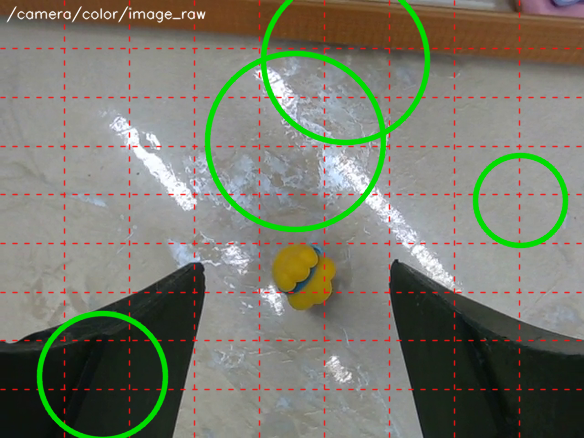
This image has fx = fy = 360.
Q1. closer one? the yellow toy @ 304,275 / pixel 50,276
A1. yellow toy @ 304,275

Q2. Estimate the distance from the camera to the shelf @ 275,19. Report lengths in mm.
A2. 184

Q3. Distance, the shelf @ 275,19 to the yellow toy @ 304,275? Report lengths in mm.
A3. 131

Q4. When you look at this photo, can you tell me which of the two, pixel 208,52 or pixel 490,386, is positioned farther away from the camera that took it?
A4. pixel 208,52

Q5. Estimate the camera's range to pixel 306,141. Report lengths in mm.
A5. 212

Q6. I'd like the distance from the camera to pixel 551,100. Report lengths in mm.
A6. 203

